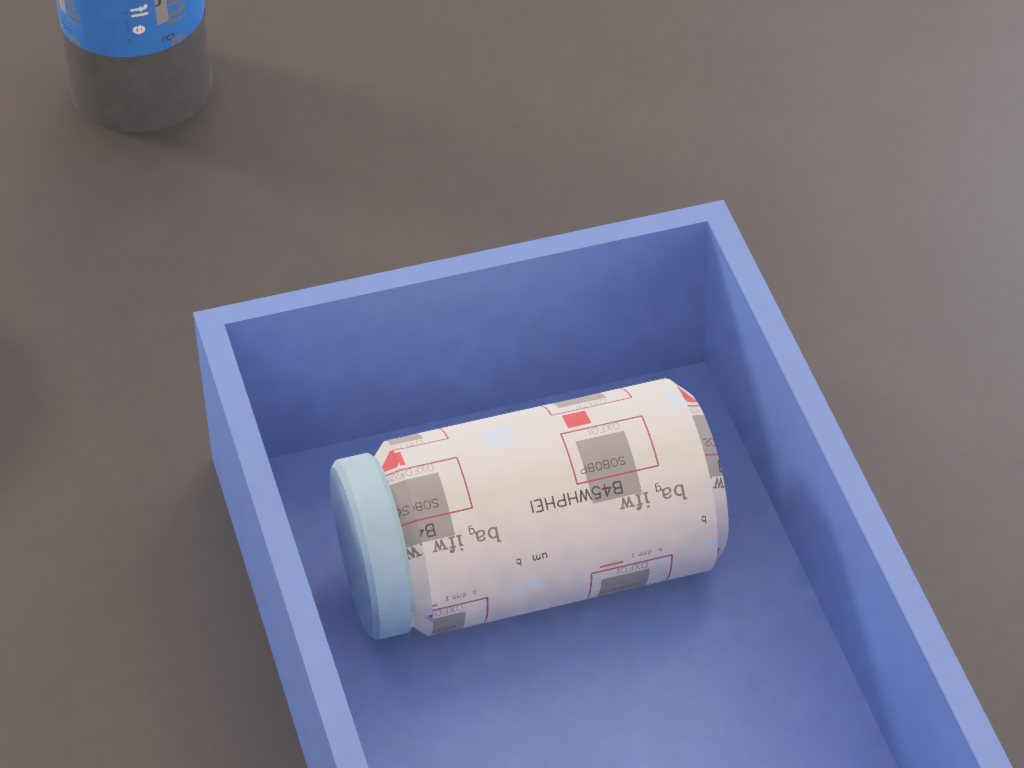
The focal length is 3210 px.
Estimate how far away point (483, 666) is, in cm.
112.3
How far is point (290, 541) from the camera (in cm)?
106.9
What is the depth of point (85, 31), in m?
1.307
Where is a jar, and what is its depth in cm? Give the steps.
Location: (530, 510)
Endpoints: (341, 552), (720, 468)
Size in the image = sqrt((720 - 341)^2 + (552 - 468)^2) = 388 px
True size: about 13.6 cm
Depth = focal length * true size / size in the image = 3210 * 13.6 / 388 = 112.5 cm
